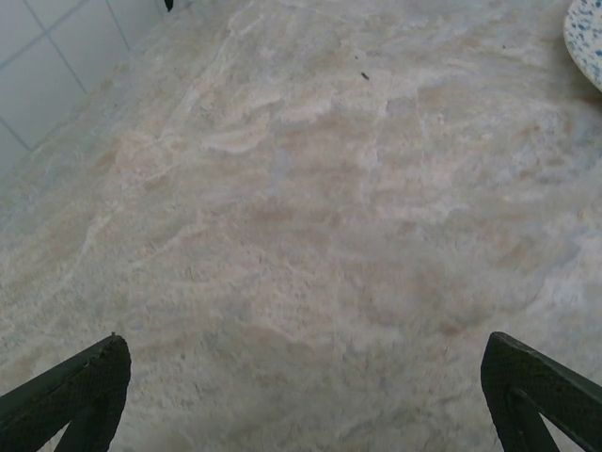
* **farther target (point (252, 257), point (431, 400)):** point (252, 257)
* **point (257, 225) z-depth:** 18 cm
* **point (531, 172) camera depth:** 18 cm
